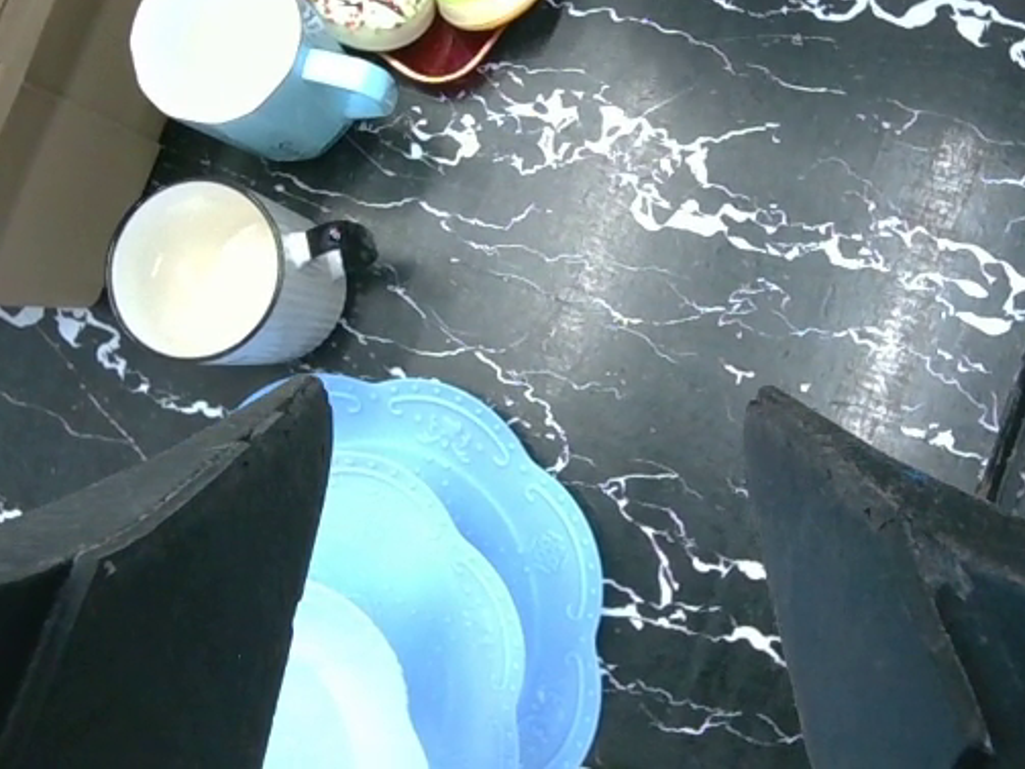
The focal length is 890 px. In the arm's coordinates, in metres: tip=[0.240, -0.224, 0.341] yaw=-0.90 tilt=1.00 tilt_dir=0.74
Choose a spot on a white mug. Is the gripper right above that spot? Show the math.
White mug: at (223, 268)
Where the gripper would land: (605, 392)
Error right in the image ≈ -0.174 m
Error up in the image ≈ 0.055 m
Image right, in the arm's axes = (cos(yaw), sin(yaw)) = (cos(-0.90), sin(-0.90)) = (0.622, -0.783)
Image up, in the arm's axes = (-sin(yaw), cos(yaw)) = (0.783, 0.622)
Move = error right * image right + error up * image up = -0.174 * (0.622, -0.783) + 0.055 * (0.783, 0.622) = (-0.065, 0.170) m
New position = tip + move = (0.240, -0.224) + (-0.065, 0.170) = (0.175, -0.054) m
Length of the move = sqrt((-0.065)^2 + 0.170^2) = 0.182 m
Lined up (within 0.02 m)? 0.182 >= 0.02, so no
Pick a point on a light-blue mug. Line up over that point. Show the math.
Light-blue mug: at (247, 74)
Where the gripper would land: (605, 392)
Error right in the image ≈ -0.158 m
Error up in the image ≈ 0.142 m
Image right, in the arm's axes = (cos(yaw), sin(yaw)) = (cos(-0.90), sin(-0.90)) = (0.622, -0.783)
Image up, in the arm's axes = (-sin(yaw), cos(yaw)) = (0.783, 0.622)
Move = error right * image right + error up * image up = -0.158 * (0.622, -0.783) + 0.142 * (0.783, 0.622) = (0.013, 0.212) m
New position = tip + move = (0.240, -0.224) + (0.013, 0.212) = (0.253, -0.012) m
Length of the move = sqrt(0.013^2 + 0.212^2) = 0.212 m
Lined up to begin with (within 0.02 m)? 0.212 >= 0.02, so no
